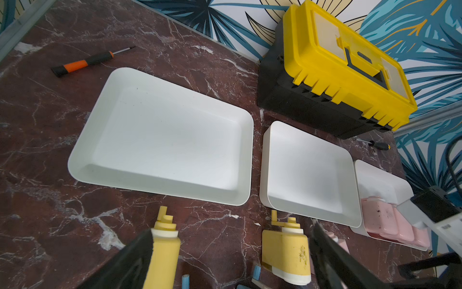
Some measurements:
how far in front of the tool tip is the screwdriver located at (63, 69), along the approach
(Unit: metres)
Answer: I'd say 0.227 metres.
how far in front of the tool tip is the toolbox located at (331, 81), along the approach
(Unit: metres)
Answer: I'd say 0.263 metres.
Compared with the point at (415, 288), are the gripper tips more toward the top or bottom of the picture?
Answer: The gripper tips are closer to the top edge than the point at (415, 288).
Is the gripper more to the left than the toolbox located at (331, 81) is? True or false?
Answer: true
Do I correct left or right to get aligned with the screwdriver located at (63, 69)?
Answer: left
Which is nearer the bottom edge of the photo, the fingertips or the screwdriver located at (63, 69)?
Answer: The fingertips are closer to the bottom edge than the screwdriver located at (63, 69).
